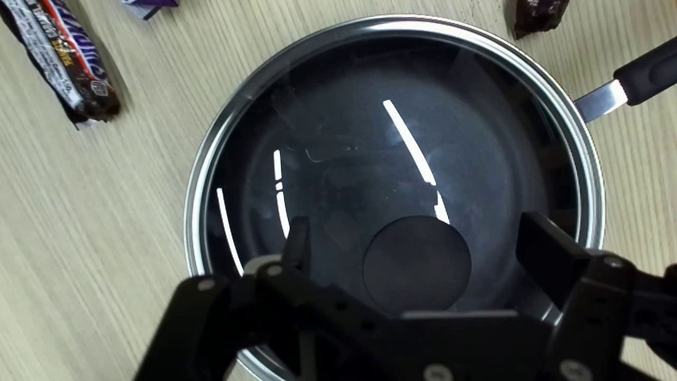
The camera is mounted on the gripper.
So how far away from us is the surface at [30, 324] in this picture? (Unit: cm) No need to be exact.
~32cm
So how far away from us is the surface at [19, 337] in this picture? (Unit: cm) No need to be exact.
~32cm
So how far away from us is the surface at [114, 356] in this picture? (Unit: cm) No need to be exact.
~33cm
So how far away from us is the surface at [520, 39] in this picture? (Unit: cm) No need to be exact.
~30cm
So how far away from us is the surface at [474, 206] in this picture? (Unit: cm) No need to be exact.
~32cm
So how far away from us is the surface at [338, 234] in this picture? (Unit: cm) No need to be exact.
~32cm
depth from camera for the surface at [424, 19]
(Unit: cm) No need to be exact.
~24cm
